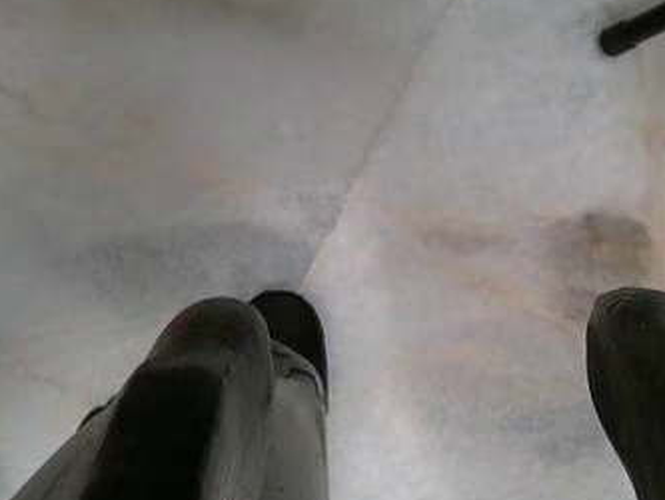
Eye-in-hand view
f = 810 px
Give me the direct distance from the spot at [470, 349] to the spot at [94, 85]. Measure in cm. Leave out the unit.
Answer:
35.8
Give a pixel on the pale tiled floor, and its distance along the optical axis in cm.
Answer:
[110, 35], 63.2cm
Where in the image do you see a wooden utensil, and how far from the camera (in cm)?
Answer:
not in the image
